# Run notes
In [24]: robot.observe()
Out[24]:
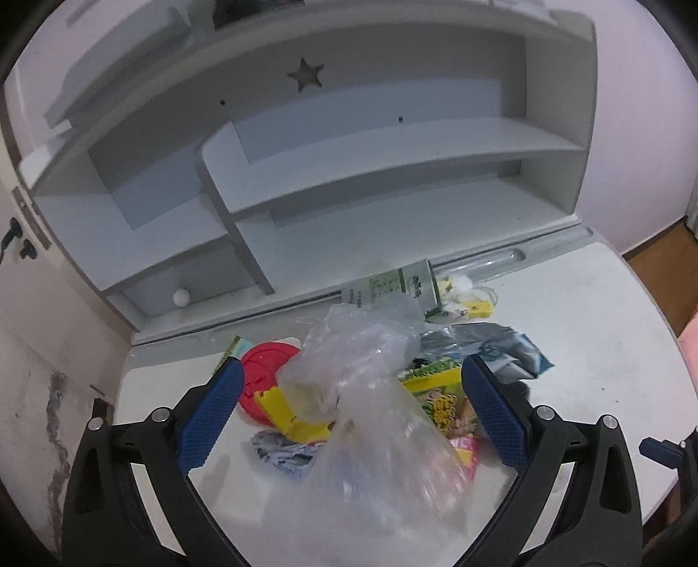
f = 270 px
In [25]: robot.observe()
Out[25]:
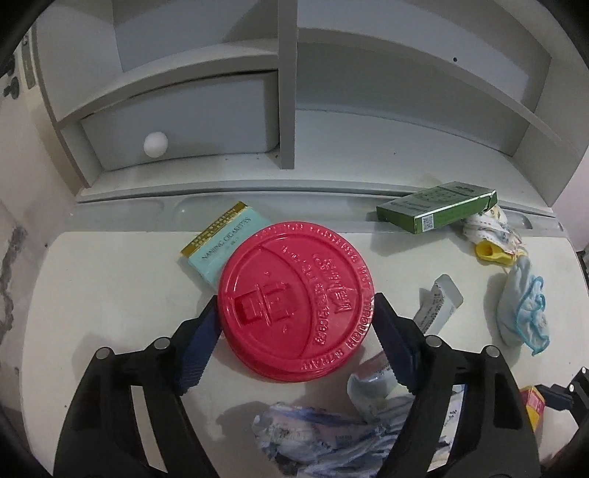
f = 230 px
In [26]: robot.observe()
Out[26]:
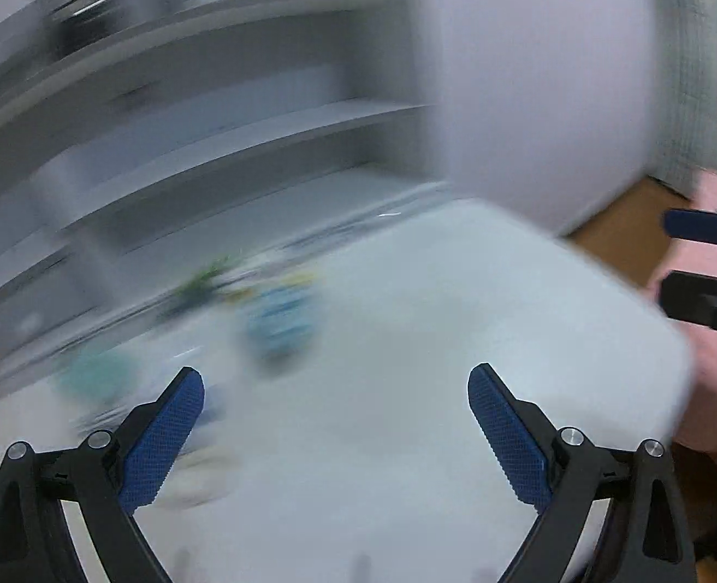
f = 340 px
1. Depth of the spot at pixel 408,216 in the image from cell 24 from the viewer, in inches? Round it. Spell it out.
fifteen inches
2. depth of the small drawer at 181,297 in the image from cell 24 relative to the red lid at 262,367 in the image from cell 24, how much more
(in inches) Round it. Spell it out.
three inches
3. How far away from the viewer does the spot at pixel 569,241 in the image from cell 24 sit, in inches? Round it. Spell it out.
eleven inches
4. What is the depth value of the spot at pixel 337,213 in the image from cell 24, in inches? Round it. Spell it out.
seventeen inches
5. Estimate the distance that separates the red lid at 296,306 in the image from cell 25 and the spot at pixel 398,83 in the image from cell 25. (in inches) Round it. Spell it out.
twelve inches
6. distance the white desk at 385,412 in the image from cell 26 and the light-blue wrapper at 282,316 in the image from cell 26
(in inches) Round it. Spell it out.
four inches
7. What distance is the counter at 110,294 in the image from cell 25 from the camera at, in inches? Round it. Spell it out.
five inches
